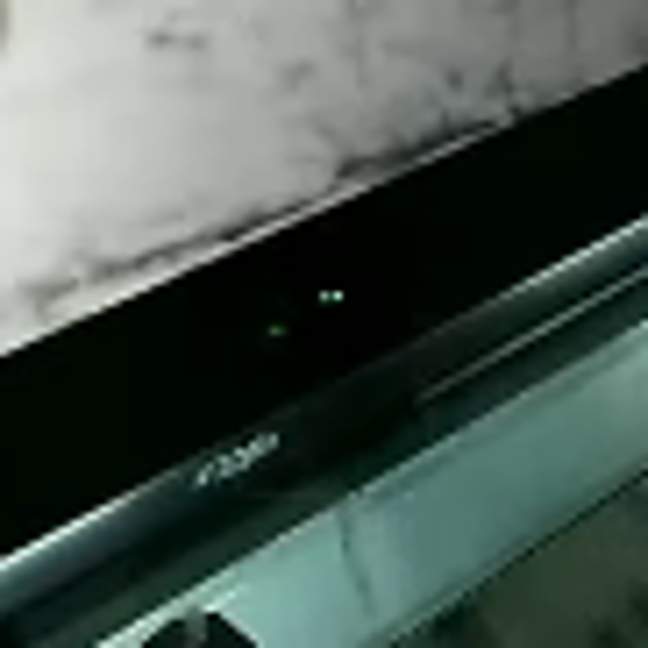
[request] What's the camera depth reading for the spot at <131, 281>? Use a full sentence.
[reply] The spot at <131, 281> appears at a camera distance of 37.5 cm.
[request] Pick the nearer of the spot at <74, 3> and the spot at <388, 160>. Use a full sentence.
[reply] Out of the spot at <74, 3> and the spot at <388, 160>, closest to the camera is the spot at <74, 3>.
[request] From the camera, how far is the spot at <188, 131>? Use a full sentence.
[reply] The spot at <188, 131> sits 38.6 cm from the camera.
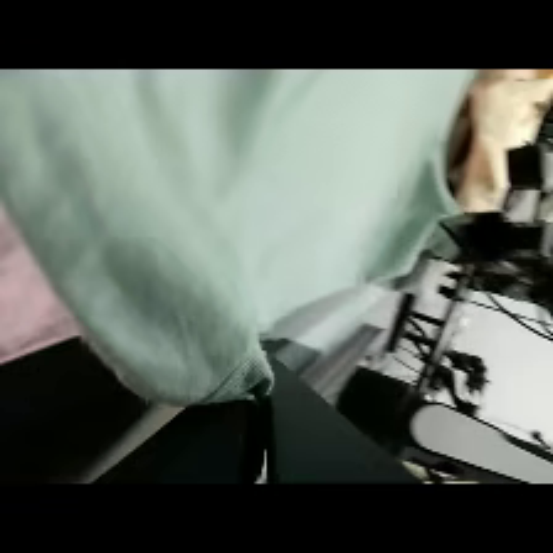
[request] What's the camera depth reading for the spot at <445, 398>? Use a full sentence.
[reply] The spot at <445, 398> appears at a camera distance of 244.2 cm.
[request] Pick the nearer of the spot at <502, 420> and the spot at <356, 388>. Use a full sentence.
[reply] Out of the spot at <502, 420> and the spot at <356, 388>, closest to the camera is the spot at <356, 388>.
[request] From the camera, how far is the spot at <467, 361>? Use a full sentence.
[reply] The spot at <467, 361> sits 265.7 cm from the camera.
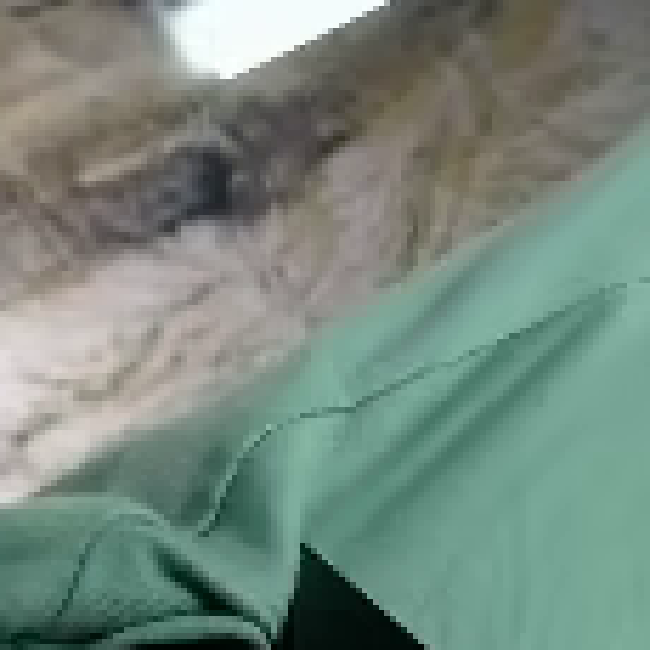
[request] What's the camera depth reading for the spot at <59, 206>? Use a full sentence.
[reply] The spot at <59, 206> appears at a camera distance of 38.6 cm.
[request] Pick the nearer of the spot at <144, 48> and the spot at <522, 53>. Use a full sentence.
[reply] Out of the spot at <144, 48> and the spot at <522, 53>, closest to the camera is the spot at <144, 48>.
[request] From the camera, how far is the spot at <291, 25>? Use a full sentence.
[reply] The spot at <291, 25> sits 47.1 cm from the camera.
